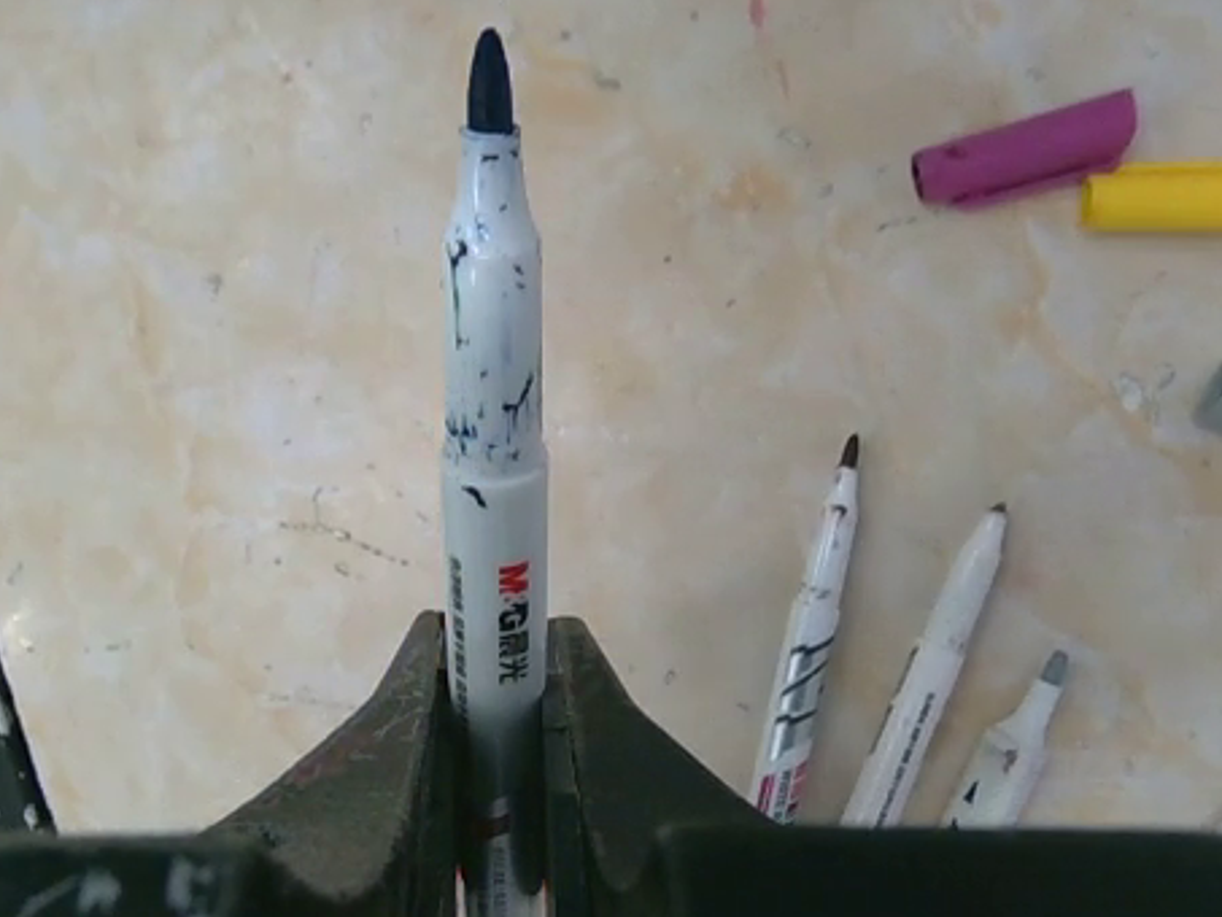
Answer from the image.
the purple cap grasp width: 1.4 centimeters.
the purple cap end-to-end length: 4.2 centimeters.
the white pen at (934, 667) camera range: 21.1 centimeters.
